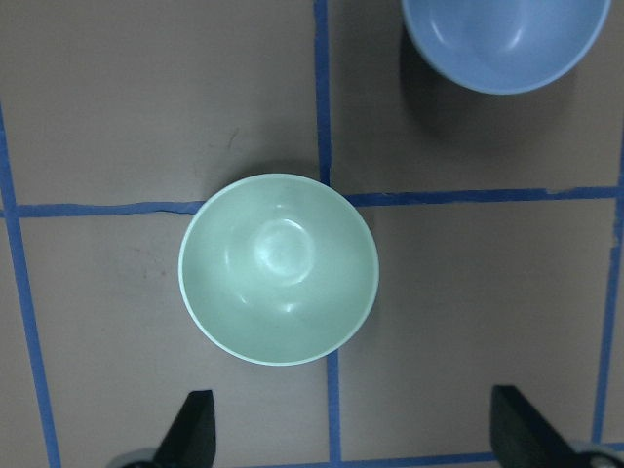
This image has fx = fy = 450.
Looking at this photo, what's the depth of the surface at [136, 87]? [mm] Along the camera's viewing axis, the surface at [136, 87] is 327 mm out.
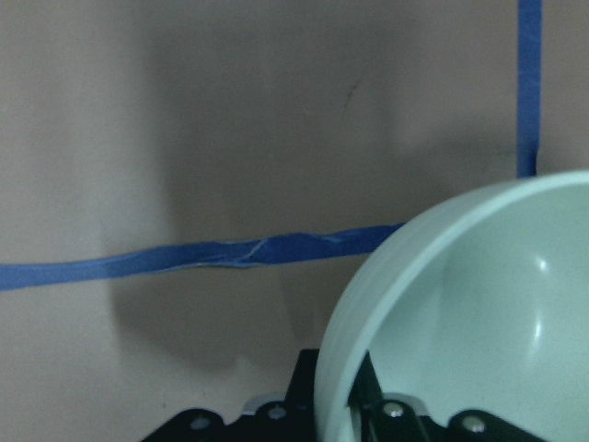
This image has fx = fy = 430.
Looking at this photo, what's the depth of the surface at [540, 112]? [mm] Along the camera's viewing axis, the surface at [540, 112] is 163 mm out.
